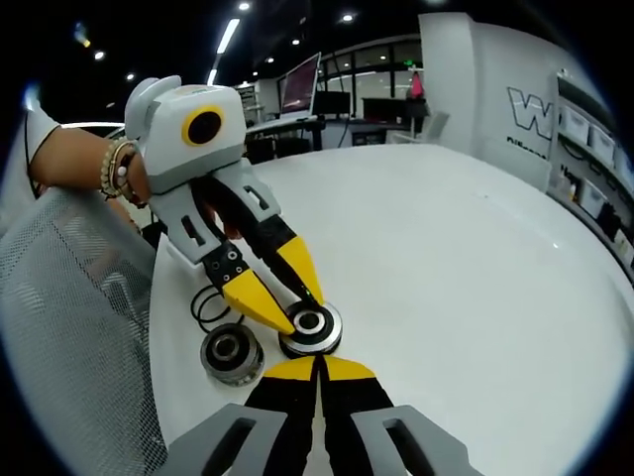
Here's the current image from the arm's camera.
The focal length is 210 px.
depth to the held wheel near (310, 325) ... 0.127m
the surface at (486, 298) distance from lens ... 0.150m
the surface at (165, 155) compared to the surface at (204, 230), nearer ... the surface at (165, 155)
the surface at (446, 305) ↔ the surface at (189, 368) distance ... 0.211m
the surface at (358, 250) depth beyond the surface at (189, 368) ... 0.098m
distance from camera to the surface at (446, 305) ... 0.152m
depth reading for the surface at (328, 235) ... 0.238m
